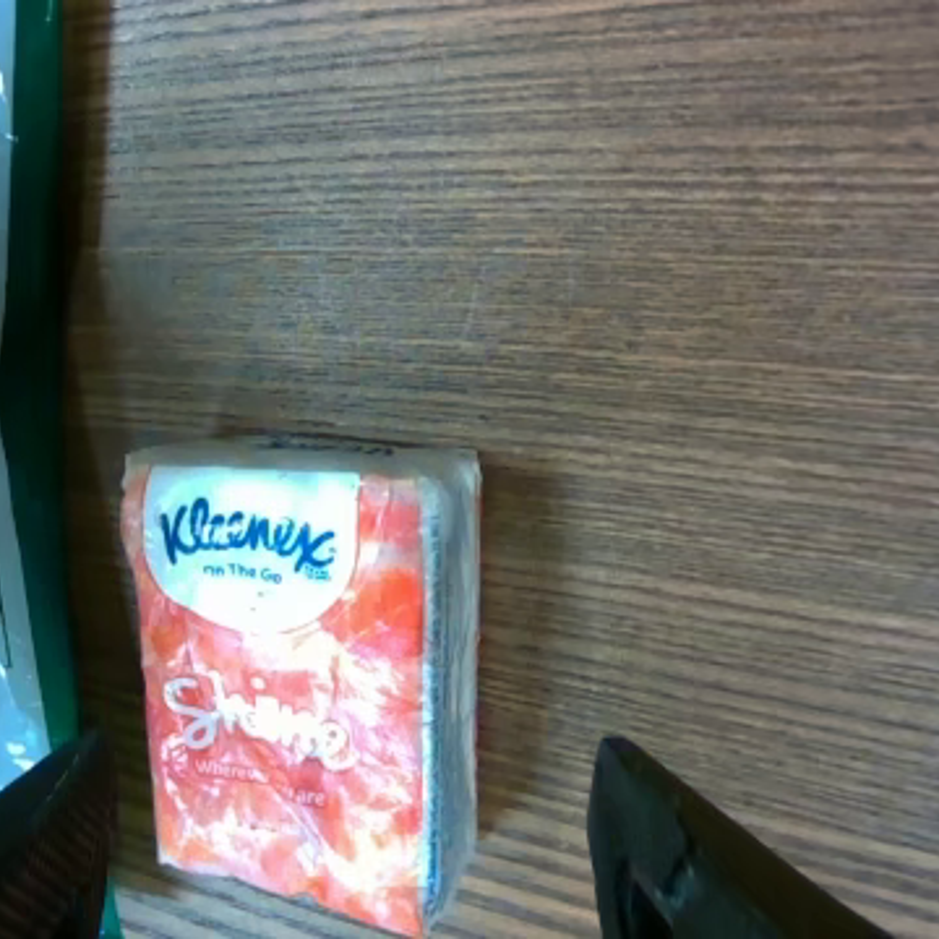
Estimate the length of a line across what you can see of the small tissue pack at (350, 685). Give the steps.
Physical size: about 5.3 cm
Edges: (147, 685), (476, 685)
Size in the image = 476 - 147 = 329 px
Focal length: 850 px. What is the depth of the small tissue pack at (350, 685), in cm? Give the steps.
Depth = focal length * physical size / size in the image = 850 * 5.3 / 329 = 13.7 cm
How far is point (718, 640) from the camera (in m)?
0.128
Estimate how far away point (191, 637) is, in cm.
13.2
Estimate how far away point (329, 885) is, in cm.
13.2
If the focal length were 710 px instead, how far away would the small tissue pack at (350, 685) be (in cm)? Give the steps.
Depth = focal length * physical size / size in the image = 710 * 5.3 / 329 = 11.4 cm
